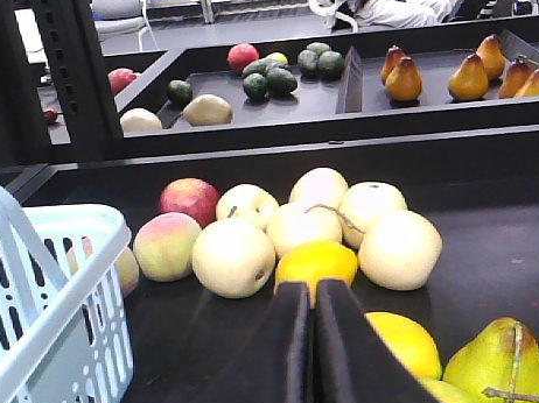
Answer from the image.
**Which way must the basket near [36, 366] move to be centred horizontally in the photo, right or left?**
right

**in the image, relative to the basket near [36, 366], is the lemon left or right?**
right

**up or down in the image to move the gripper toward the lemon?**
down

